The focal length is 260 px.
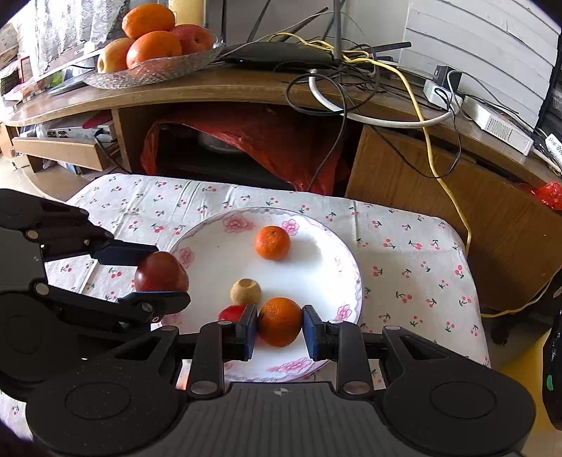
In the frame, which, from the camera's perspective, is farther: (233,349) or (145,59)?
(145,59)

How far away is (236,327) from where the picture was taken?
0.329ft

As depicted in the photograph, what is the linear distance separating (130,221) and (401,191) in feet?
1.152

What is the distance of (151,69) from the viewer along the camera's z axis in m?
0.246

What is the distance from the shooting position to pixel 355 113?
0.795 ft

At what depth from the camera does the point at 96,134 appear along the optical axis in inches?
14.18

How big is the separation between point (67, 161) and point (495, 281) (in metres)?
0.852

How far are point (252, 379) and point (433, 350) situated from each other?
0.434 ft

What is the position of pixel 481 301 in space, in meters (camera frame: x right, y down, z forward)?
(0.353, 0.097, 0.360)

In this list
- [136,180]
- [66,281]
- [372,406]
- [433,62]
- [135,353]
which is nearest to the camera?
[372,406]

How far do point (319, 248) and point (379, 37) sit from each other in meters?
0.515

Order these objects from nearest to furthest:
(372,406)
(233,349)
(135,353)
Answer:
(372,406), (135,353), (233,349)

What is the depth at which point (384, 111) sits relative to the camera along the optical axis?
24.7 cm

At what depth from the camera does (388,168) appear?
29.7cm

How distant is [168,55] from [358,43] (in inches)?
16.27

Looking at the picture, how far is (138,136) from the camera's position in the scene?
0.395 metres

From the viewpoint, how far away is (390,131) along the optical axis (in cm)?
26.1

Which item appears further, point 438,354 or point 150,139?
point 150,139

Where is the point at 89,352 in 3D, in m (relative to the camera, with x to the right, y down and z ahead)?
(-0.077, 0.041, 0.076)

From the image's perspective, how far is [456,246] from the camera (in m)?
0.274

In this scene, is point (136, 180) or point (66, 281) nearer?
point (66, 281)

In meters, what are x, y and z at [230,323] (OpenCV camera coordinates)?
(-0.021, 0.030, 0.099)

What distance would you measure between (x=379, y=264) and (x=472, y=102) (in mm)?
353
